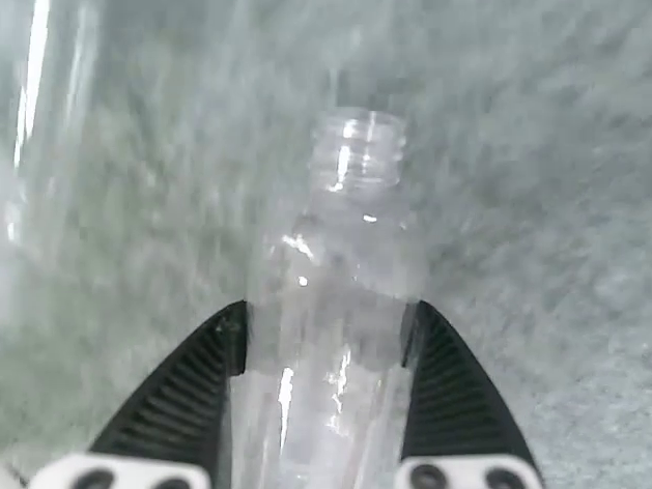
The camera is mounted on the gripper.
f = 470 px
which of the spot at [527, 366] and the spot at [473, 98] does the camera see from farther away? the spot at [527, 366]
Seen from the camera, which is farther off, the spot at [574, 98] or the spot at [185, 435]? the spot at [574, 98]
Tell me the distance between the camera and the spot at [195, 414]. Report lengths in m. roughly 0.091 m
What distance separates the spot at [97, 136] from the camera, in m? roughly 0.128 m
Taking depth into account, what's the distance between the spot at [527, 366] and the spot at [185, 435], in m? roughly 0.105 m
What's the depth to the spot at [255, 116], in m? roughly 0.119 m
